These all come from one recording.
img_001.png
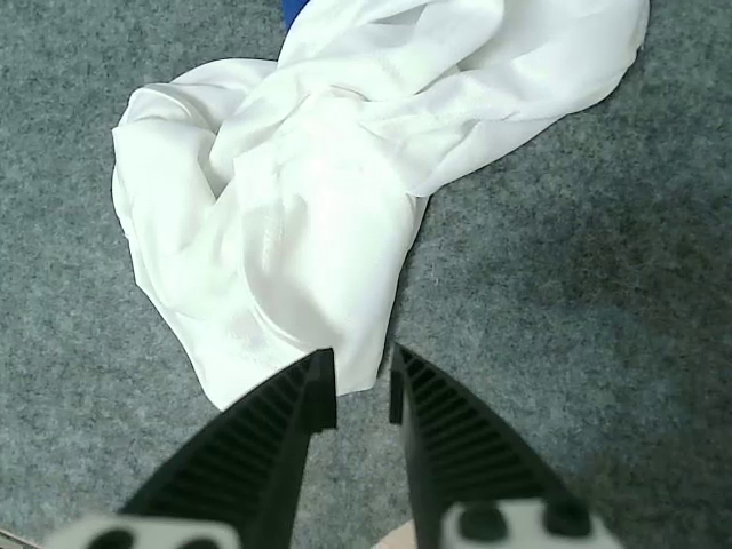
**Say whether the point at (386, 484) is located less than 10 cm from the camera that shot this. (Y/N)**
N.

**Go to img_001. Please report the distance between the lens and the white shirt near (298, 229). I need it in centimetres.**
Around 20.9 cm.

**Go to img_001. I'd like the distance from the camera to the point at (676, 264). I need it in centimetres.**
Around 22.0 cm.

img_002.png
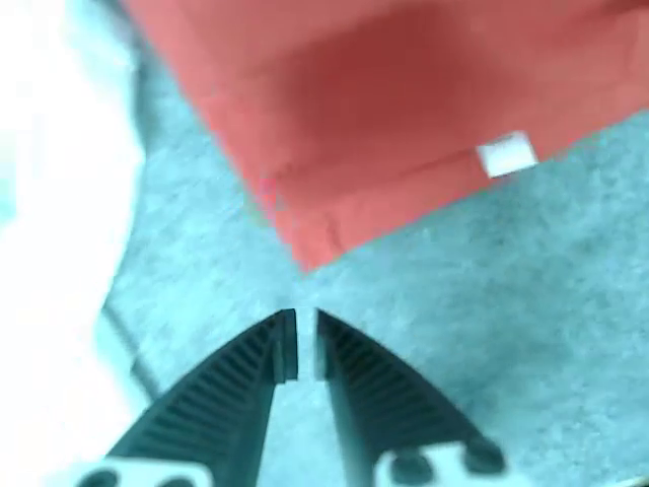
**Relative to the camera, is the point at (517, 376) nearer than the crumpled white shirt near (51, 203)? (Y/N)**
N.

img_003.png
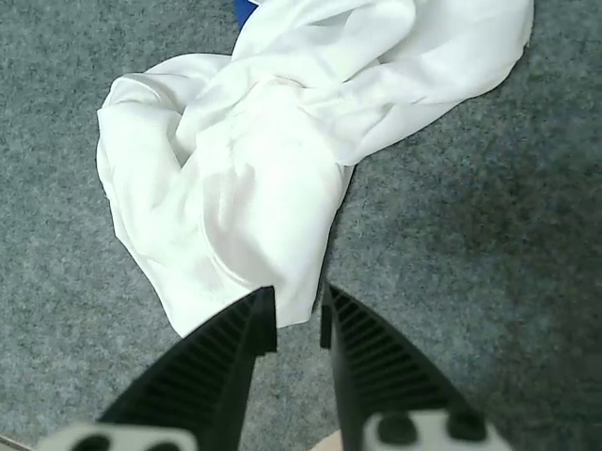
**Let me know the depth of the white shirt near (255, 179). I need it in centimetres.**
Around 21.7 cm.

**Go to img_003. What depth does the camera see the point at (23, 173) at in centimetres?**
Around 27.9 cm.

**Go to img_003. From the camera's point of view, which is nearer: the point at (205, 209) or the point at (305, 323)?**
The point at (205, 209).

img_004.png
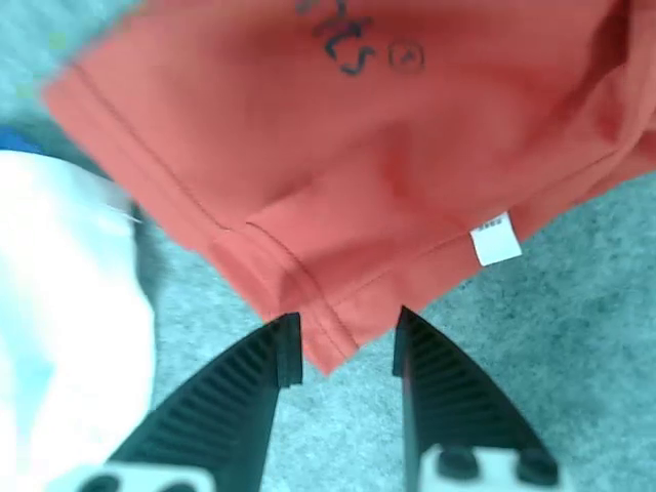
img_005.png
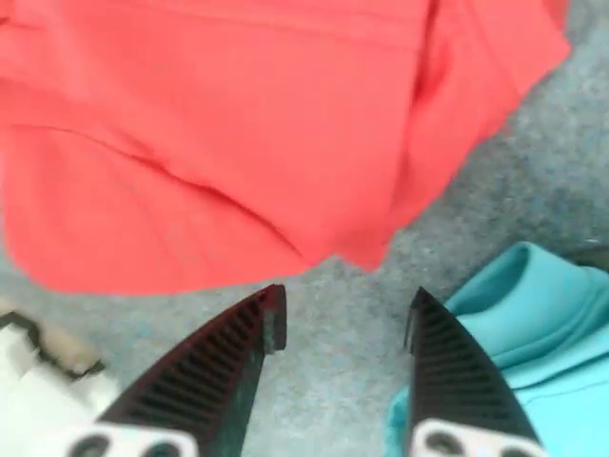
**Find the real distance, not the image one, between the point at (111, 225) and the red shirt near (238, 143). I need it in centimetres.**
Around 6.9 cm.

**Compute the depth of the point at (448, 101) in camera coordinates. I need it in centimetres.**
Around 13.1 cm.

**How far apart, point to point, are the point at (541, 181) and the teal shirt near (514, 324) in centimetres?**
Around 4.8 cm.

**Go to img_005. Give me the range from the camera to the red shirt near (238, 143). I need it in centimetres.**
Around 14.9 cm.

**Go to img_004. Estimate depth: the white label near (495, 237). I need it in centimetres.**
Around 17.7 cm.

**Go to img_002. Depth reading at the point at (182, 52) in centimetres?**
Around 16.8 cm.

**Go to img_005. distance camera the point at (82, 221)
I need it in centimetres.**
Around 17.9 cm.

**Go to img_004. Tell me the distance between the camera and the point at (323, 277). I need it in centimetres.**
Around 18.1 cm.

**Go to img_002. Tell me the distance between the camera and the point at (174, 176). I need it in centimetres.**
Around 18.4 cm.

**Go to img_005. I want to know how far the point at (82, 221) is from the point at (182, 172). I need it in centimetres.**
Around 5.7 cm.

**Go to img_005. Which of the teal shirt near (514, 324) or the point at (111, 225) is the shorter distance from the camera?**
The teal shirt near (514, 324).

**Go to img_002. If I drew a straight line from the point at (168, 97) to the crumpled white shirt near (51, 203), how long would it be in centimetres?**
Around 5.7 cm.

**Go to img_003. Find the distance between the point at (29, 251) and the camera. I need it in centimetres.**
Around 27.6 cm.

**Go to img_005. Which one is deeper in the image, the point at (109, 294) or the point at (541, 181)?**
The point at (109, 294).

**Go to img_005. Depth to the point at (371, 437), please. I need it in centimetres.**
Around 23.3 cm.

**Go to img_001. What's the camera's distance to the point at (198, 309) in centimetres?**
Around 21.3 cm.

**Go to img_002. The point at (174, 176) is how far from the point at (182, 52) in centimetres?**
Around 4.6 cm.

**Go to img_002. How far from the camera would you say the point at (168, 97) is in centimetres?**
Around 17.5 cm.

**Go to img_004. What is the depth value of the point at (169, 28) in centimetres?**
Around 14.5 cm.

